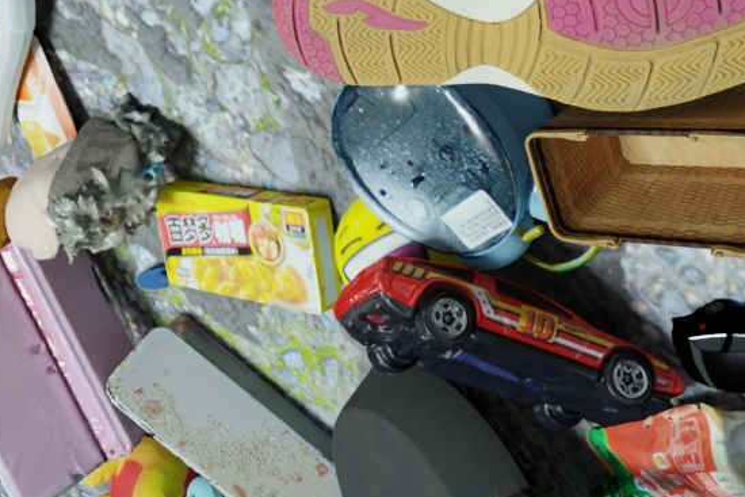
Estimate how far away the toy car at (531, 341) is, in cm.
69.2
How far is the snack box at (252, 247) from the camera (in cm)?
85.9
